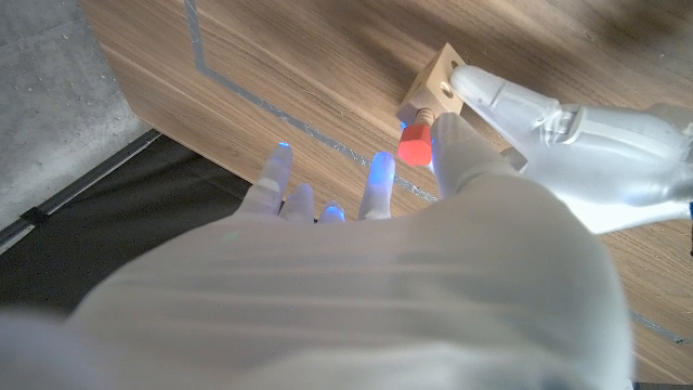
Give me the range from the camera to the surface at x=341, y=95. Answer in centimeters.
34.9
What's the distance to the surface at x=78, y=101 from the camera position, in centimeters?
49.2
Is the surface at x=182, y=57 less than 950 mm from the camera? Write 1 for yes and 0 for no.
1
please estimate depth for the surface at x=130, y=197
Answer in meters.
0.538
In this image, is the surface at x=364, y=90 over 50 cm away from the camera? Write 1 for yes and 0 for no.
0
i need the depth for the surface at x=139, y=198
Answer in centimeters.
54.1
